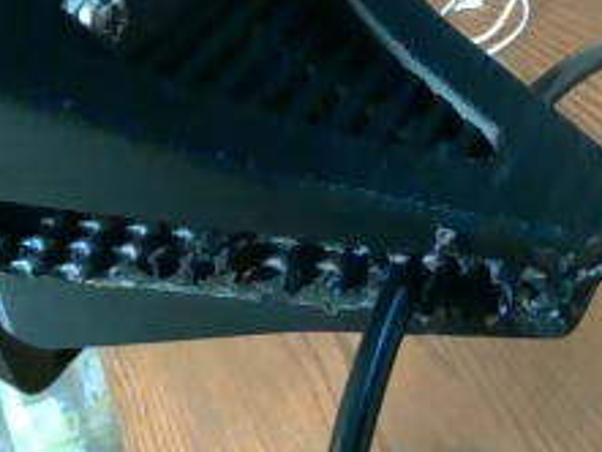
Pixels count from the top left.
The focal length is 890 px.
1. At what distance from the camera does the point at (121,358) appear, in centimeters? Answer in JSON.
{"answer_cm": 84.0}
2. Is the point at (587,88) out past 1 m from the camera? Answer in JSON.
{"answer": false}
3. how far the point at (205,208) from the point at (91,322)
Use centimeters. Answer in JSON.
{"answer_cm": 3.2}
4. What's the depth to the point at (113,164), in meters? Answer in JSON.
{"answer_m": 0.093}
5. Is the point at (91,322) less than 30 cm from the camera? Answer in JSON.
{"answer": true}
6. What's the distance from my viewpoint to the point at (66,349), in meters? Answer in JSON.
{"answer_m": 0.138}
